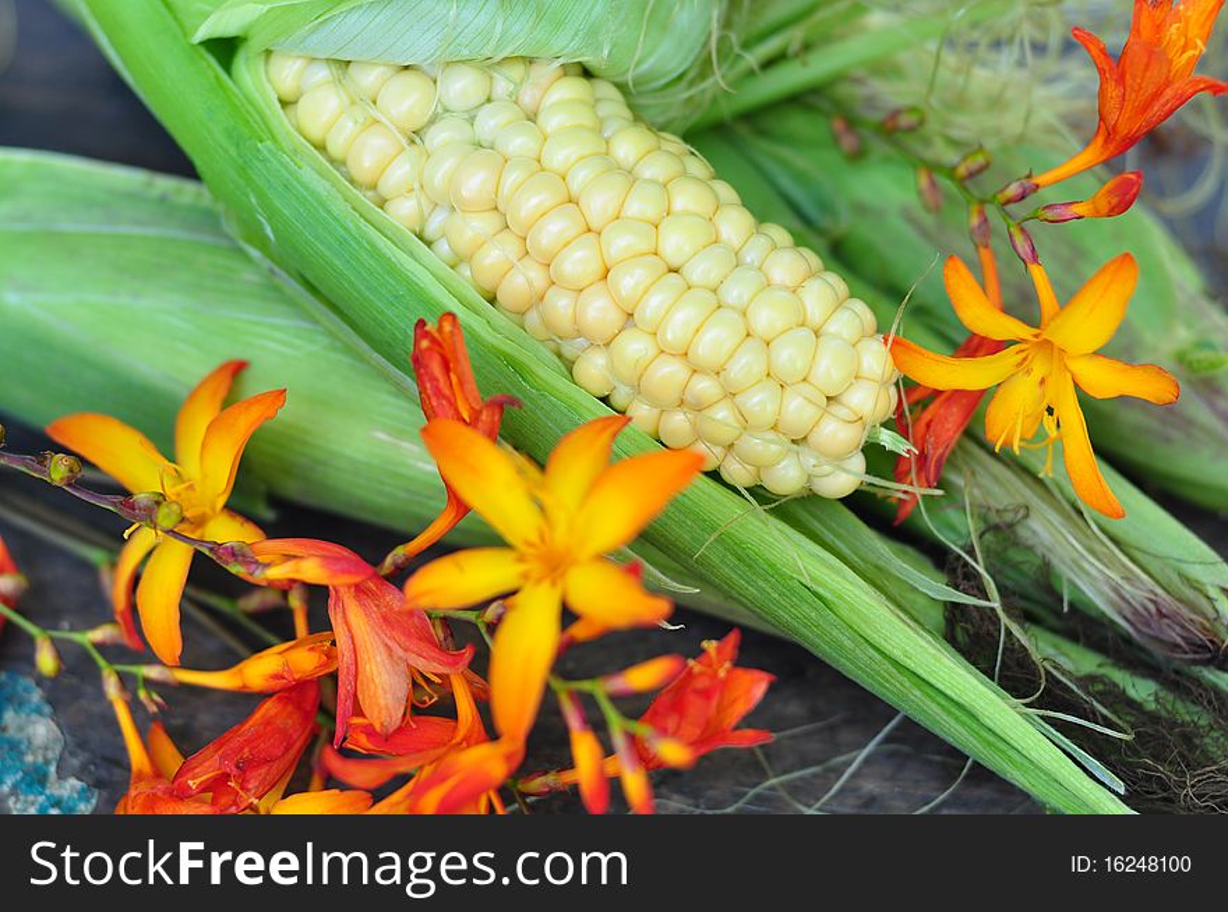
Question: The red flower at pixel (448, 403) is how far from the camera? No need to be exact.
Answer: 32 centimetres

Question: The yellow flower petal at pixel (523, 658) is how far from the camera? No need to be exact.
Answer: 29 centimetres

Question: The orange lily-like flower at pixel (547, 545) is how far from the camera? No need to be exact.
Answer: 31 centimetres

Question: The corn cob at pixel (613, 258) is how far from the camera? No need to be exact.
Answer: 34 centimetres

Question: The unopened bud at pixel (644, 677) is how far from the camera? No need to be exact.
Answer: 28 centimetres

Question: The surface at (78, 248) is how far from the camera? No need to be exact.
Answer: 41 centimetres

